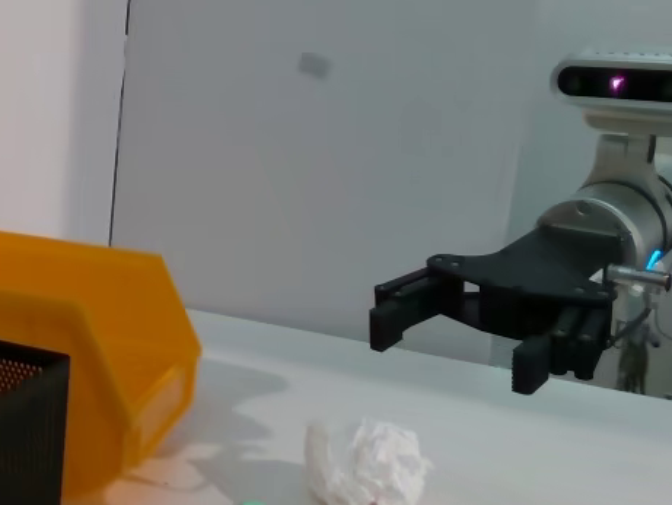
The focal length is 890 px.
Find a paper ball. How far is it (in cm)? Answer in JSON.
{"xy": [368, 470], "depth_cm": 51.1}
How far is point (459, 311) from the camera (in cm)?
45.6
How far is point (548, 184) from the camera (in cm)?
253.3
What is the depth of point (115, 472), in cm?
48.1
